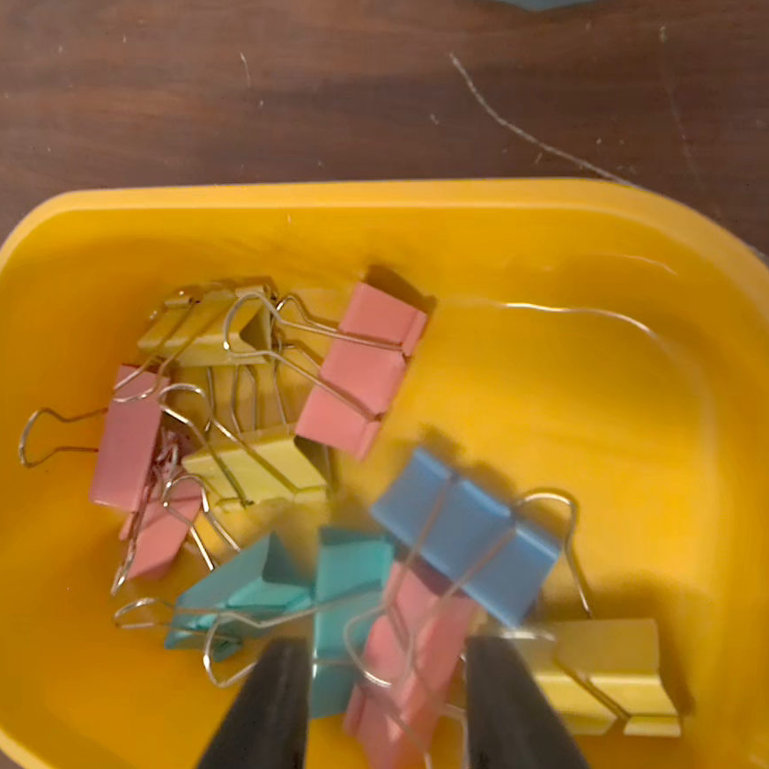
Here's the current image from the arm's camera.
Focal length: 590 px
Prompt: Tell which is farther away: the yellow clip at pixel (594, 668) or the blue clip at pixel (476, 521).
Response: The blue clip.

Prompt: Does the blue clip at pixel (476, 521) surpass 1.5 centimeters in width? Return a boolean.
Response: True

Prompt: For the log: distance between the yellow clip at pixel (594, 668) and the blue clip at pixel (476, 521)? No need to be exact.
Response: ~5 centimeters.

